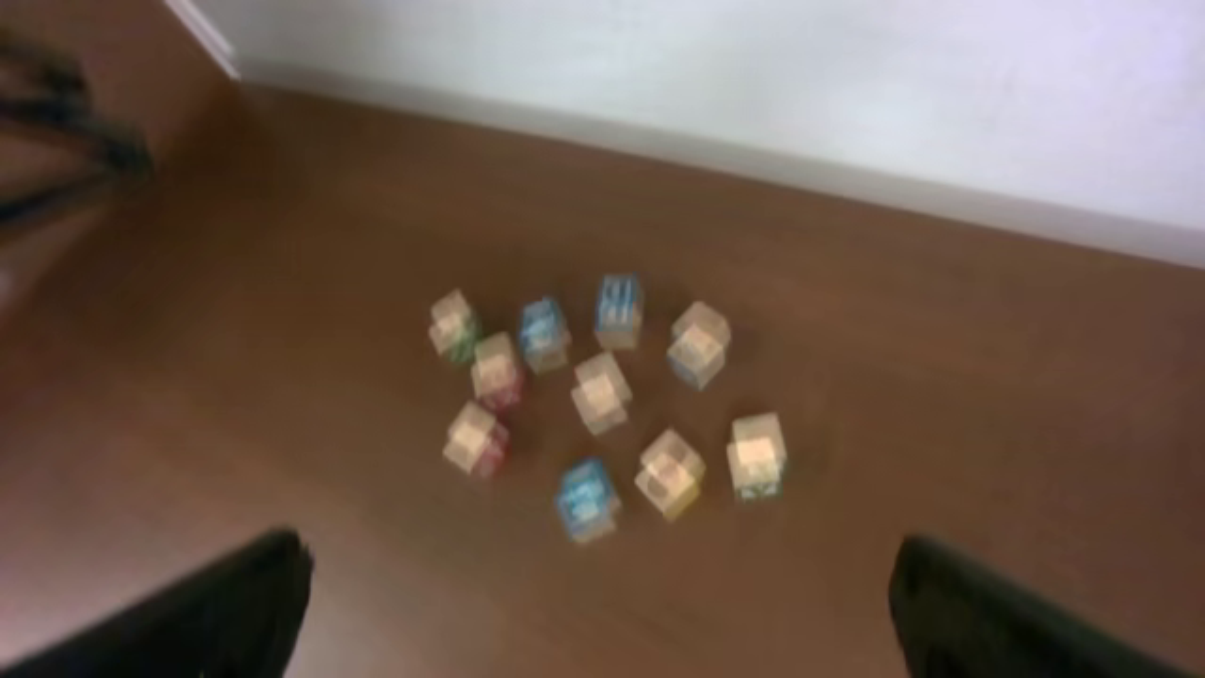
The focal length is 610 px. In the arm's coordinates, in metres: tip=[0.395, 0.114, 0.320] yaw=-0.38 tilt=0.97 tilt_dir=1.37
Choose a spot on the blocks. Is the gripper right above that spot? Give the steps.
Blocks: at (603, 392)
Spot straight below the gripper: (735, 654)
Error right in the image ≈ -0.077 m
Error up in the image ≈ 0.171 m
Image right, in the arm's axes = (cos(yaw), sin(yaw)) = (cos(-0.38), sin(-0.38)) = (0.929, -0.371)
Image up, in the arm's axes = (-sin(yaw), cos(yaw)) = (0.371, 0.929)
Move = error right × image right + error up × image up = -0.077 × (0.929, -0.371) + 0.171 × (0.371, 0.929) = (-0.008, 0.187) m
Target = tip + move = (0.395, 0.114) + (-0.008, 0.187) = (0.387, 0.301) m
Distance to move = √((-0.008)² + 0.187²) = 0.187 m
Lined up (within 0.02 m)? 0.187 ≥ 0.02, so no
